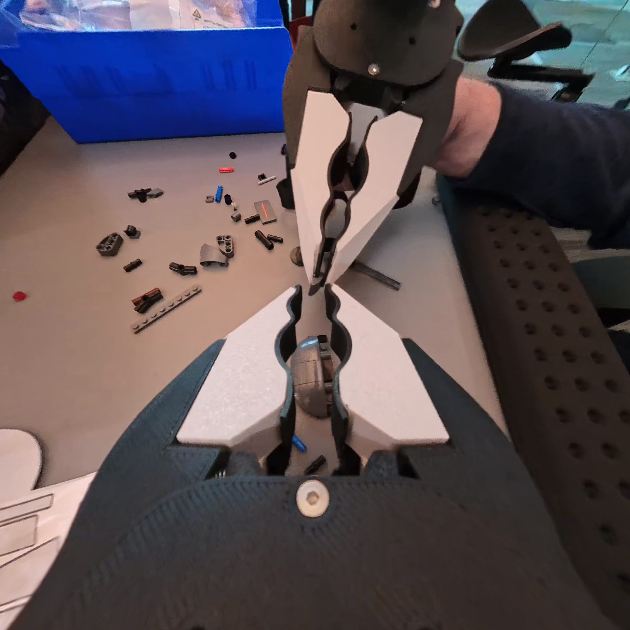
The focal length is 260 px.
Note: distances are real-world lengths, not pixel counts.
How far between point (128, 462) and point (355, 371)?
60 millimetres

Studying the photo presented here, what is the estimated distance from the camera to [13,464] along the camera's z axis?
0.572ft

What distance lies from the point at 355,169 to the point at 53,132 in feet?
1.388

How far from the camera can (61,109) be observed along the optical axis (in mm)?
294

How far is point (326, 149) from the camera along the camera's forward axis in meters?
0.143

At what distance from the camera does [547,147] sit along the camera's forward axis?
0.232 m

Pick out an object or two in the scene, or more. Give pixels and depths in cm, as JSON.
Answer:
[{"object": "grey table", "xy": [78, 358], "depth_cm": 21.0}, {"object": "blue bin", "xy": [146, 81], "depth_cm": 28.2}]

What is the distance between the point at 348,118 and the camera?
0.141 metres

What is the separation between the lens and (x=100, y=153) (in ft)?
1.063

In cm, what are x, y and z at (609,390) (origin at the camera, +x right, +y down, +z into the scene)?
(21.7, 5.6, 19.5)

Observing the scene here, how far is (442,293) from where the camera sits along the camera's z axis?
0.821ft

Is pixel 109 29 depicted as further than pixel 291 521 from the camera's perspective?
Yes

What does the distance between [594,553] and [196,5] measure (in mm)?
531

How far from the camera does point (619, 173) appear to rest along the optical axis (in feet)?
0.814

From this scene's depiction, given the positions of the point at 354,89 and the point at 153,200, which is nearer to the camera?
the point at 354,89

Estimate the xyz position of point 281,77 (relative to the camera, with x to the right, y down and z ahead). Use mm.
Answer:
(-37, -266, 296)

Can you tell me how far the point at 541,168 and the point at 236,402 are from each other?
32.7 centimetres

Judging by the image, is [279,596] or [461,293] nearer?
[279,596]
